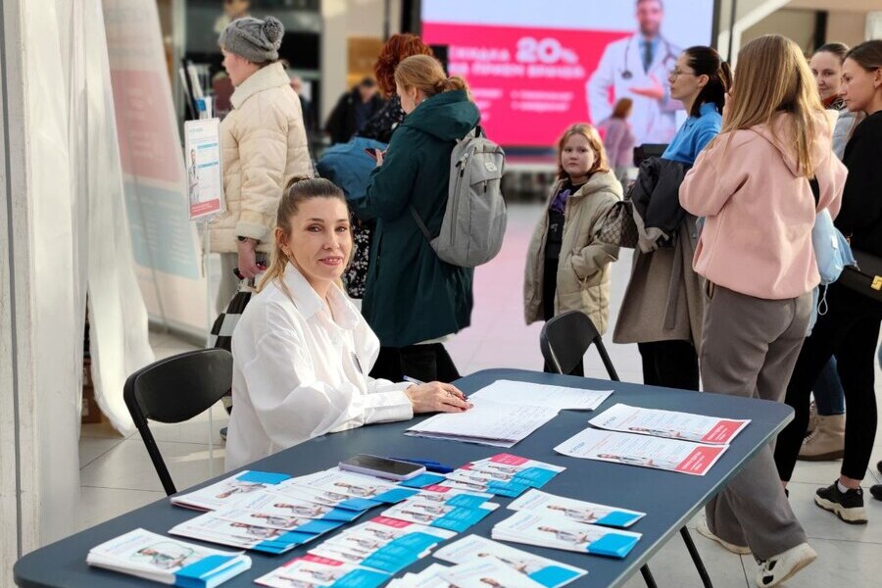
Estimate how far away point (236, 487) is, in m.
1.821
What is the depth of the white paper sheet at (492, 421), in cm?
230.5
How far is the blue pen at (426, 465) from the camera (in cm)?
197.8
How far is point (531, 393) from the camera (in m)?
2.582
